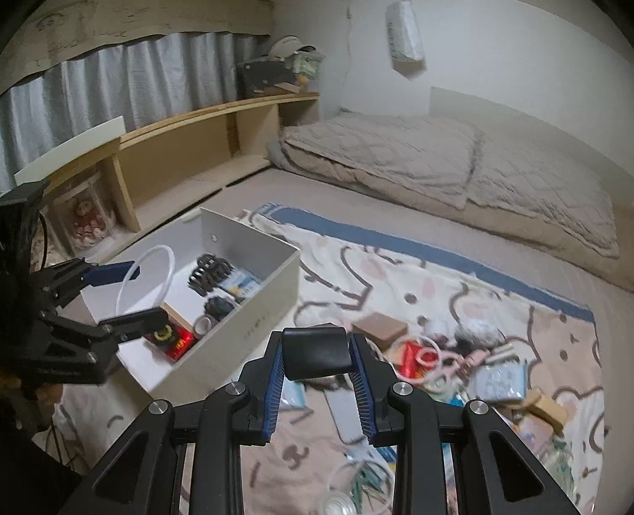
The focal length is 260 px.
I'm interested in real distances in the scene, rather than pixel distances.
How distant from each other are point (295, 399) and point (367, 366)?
9.60 inches

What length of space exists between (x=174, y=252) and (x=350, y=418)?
1.359ft

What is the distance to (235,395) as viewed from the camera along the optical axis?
0.221ft

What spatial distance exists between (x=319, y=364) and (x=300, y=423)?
22.3 centimetres

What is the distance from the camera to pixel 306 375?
0.100m

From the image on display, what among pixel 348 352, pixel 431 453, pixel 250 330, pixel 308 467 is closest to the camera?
pixel 431 453

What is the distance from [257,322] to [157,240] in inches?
10.22

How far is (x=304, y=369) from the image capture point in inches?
3.93

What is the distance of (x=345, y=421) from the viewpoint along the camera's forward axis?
0.255 metres

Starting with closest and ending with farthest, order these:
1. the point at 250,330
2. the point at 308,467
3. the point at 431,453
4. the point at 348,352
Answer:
1. the point at 431,453
2. the point at 348,352
3. the point at 308,467
4. the point at 250,330

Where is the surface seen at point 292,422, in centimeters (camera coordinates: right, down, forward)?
(-3.0, 19.9, 26.2)

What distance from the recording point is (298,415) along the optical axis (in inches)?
10.53

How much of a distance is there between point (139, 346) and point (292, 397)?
26.0 cm

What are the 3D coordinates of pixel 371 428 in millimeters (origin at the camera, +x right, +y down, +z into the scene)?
(16, 49, 61)

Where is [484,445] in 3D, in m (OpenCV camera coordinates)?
(0.044, 0.048, 0.042)

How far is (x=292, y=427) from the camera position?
0.257 meters

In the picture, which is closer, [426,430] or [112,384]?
[426,430]

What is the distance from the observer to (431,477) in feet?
0.123

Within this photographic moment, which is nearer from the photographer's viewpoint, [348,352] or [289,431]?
[348,352]

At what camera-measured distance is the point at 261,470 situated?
0.214 meters

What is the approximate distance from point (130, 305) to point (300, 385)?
0.352 m

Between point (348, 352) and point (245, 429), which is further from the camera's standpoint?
point (348, 352)

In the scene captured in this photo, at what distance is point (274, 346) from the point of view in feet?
0.325
